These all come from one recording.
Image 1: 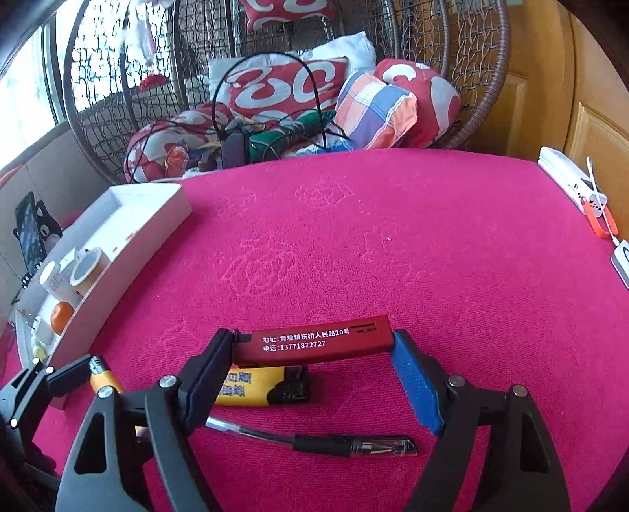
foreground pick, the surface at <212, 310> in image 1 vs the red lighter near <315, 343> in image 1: The red lighter near <315, 343> in image 1
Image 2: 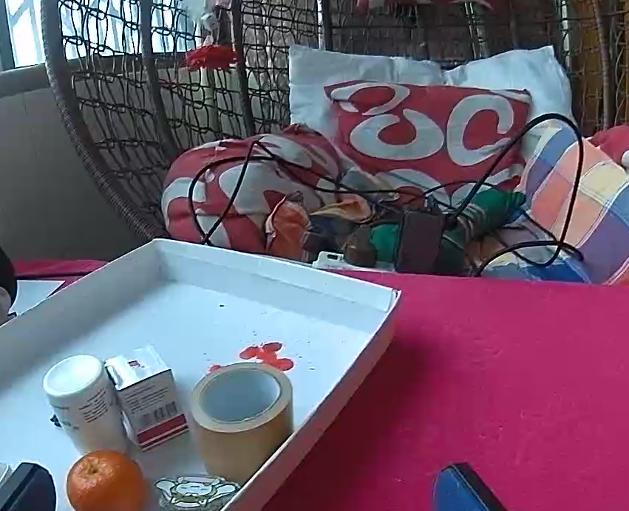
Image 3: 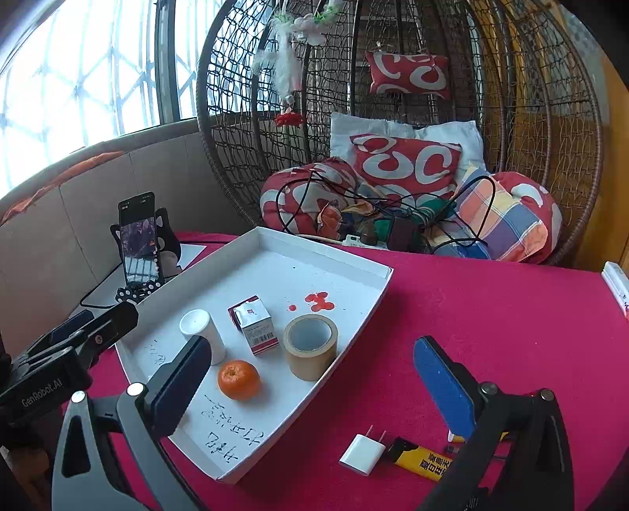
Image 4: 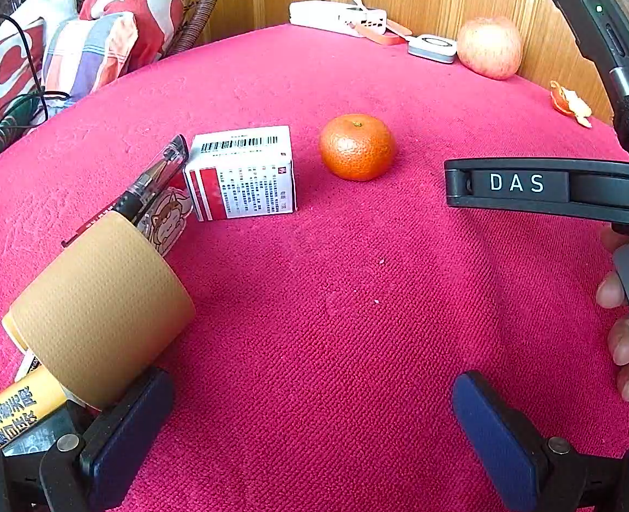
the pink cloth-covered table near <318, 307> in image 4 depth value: 5.1 inches
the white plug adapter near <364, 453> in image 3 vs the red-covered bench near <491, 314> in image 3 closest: The white plug adapter
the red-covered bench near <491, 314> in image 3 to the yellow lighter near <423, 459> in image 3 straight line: 8.5 inches
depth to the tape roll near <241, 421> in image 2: 7.6 inches
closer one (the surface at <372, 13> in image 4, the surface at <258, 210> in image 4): The surface at <258, 210> in image 4
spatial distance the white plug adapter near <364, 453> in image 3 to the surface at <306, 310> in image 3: 7.5 inches
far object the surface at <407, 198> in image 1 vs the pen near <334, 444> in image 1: The surface at <407, 198> in image 1
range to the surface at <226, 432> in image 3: 7.0 inches
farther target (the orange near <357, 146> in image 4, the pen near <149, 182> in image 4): The orange
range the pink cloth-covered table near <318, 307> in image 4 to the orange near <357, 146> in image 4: 3.3 inches
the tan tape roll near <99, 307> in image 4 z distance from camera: 3.1 inches
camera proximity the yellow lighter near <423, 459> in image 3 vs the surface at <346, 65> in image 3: The yellow lighter near <423, 459> in image 3
